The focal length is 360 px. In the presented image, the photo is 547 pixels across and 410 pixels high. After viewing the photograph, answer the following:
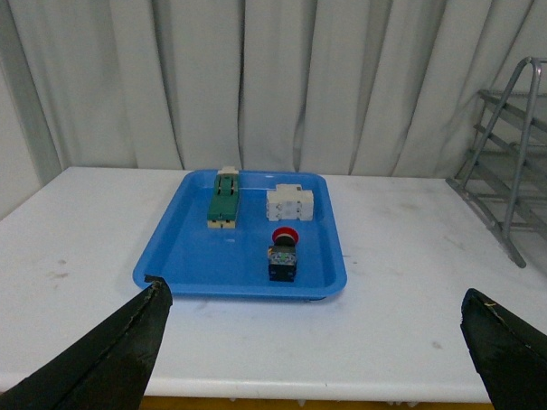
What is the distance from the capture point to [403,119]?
26.78 inches

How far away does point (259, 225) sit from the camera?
0.59 meters

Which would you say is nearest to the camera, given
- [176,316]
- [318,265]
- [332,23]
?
[176,316]

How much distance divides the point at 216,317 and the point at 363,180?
44.8 centimetres

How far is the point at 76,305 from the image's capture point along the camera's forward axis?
43.8 cm

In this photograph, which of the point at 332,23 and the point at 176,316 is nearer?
the point at 176,316

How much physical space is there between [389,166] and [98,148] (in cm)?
59.5

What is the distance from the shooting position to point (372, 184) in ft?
2.38

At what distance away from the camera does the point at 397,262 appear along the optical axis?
51.9 centimetres

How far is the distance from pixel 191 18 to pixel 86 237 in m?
0.39

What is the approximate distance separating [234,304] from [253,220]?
0.19 m

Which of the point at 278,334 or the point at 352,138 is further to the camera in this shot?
the point at 352,138

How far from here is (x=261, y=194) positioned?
0.68 m

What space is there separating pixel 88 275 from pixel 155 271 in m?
0.10

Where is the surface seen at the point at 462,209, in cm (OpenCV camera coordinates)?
(34.3, 0.9, 64.8)

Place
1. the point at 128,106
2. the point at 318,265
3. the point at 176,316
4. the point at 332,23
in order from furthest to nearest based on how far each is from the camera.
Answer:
the point at 128,106 > the point at 332,23 > the point at 318,265 > the point at 176,316

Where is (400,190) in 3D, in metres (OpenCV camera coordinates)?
(0.250, -0.029, 0.709)

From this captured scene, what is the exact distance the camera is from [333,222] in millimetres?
554

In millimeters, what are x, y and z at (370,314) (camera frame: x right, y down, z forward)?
(117, 133, 433)

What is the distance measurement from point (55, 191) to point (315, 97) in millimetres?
514

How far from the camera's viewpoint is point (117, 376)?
0.07 m

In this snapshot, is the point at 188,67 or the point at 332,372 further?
the point at 188,67

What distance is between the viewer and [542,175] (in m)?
0.48
